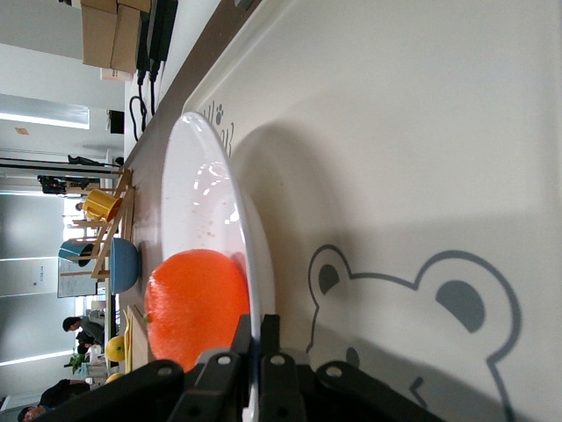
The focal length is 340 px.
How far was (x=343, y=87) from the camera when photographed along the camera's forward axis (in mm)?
165

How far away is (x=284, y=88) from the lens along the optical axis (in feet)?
0.703

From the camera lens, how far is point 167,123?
1.769ft

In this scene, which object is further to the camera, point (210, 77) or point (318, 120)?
point (210, 77)

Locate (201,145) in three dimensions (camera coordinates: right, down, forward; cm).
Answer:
(-6.1, -4.9, 25.2)

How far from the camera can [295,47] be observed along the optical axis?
0.204 m

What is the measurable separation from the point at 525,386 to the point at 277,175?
0.536 ft

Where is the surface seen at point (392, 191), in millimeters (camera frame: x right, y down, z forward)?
(44, -9, 137)

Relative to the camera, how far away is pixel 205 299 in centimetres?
19.9

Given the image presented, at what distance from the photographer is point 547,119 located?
8.9cm

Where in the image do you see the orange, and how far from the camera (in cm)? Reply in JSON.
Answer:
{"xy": [195, 303], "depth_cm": 19.7}

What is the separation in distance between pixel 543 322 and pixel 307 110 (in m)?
0.146

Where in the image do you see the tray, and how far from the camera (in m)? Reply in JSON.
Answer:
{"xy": [421, 158], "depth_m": 0.125}

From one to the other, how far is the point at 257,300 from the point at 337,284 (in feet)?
0.149

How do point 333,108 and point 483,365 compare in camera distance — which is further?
point 333,108

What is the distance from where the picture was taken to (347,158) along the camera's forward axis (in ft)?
0.533

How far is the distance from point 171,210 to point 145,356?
0.422 m

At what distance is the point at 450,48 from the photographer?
116mm

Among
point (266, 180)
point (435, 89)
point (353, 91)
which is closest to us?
point (435, 89)
